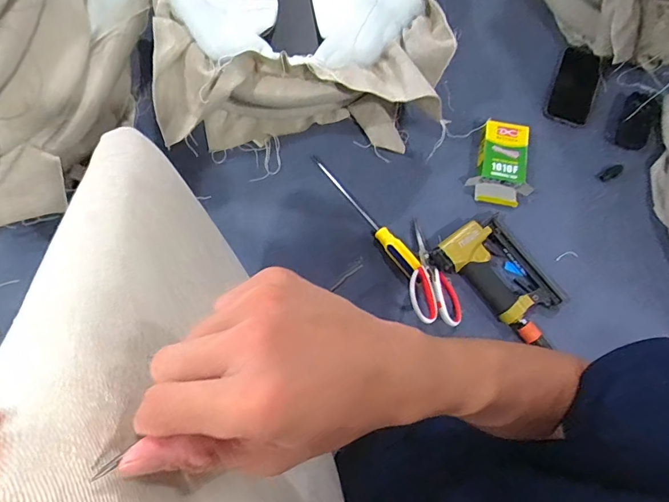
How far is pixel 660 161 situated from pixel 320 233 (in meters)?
0.622

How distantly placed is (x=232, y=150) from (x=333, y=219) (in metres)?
0.222

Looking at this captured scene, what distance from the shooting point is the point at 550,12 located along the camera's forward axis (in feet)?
2.933

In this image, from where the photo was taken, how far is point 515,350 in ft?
1.067

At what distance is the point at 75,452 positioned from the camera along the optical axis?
0.165 m

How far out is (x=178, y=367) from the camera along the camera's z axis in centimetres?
17.7

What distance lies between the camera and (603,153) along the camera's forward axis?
775 millimetres

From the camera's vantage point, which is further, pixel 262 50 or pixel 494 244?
pixel 494 244

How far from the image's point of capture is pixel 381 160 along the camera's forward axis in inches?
30.11

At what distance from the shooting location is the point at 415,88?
61.7cm

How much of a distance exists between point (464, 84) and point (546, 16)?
219mm

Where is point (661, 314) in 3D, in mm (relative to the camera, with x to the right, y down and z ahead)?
(553, 108, 730)

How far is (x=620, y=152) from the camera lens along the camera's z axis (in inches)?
30.60

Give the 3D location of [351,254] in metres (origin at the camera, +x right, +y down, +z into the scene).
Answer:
(0.029, 0.005, 0.731)

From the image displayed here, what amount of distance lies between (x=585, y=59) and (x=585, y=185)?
274mm

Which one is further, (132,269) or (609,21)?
(609,21)

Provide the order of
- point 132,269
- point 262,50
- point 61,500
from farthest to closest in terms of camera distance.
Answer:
point 262,50
point 132,269
point 61,500

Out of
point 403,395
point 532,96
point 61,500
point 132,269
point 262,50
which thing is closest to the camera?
point 61,500

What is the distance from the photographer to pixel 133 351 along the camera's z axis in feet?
0.708

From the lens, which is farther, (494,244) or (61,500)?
(494,244)

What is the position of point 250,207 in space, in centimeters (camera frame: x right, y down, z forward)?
(-14.6, -7.6, 75.2)

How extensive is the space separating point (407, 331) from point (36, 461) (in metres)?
0.173

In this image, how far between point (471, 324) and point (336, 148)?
1.264 ft
